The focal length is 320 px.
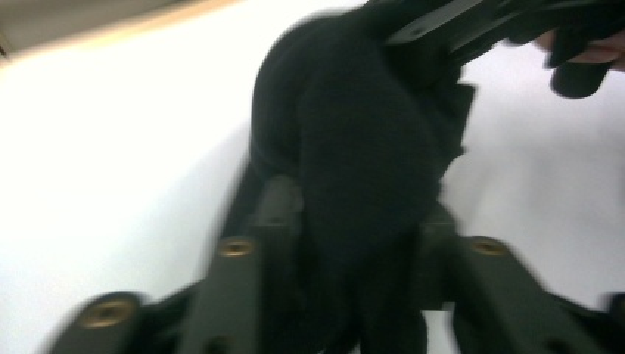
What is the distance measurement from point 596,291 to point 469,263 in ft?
0.607

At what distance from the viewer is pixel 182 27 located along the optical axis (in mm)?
397

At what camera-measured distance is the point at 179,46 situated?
36.4 centimetres

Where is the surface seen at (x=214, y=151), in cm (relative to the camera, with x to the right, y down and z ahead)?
(-7.7, -2.0, 25.1)

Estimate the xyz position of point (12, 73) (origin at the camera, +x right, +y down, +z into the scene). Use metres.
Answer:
(-0.330, -0.114, 0.349)

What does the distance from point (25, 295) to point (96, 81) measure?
0.714ft

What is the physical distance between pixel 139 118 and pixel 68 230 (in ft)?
0.372

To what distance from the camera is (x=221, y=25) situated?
1.322ft

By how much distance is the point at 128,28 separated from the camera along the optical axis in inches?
17.12

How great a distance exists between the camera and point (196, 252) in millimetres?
191

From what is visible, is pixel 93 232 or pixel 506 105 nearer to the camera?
pixel 93 232

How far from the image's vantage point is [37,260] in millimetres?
185

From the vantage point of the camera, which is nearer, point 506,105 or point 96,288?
point 96,288

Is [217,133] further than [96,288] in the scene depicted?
Yes

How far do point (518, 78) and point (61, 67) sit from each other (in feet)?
1.569

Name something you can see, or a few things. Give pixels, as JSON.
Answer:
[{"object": "black cloth", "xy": [354, 148]}]

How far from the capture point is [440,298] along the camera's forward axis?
0.076 meters

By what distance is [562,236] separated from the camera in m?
0.209
